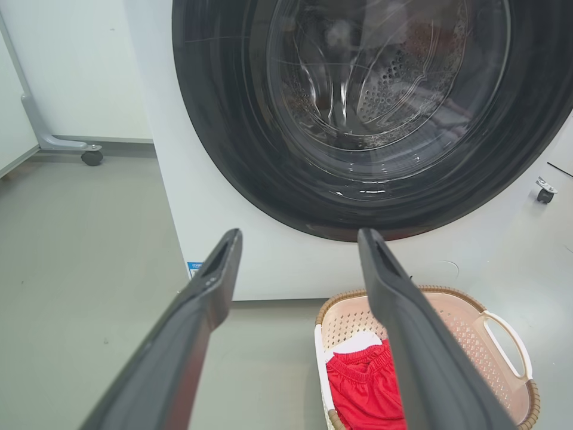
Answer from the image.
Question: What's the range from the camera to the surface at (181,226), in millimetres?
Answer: 500

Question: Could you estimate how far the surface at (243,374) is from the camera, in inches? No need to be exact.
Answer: 20

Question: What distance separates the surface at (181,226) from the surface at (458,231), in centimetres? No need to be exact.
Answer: 50

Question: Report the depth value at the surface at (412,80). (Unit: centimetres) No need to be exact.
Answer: 41

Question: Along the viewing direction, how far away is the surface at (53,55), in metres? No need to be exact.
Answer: 1.00

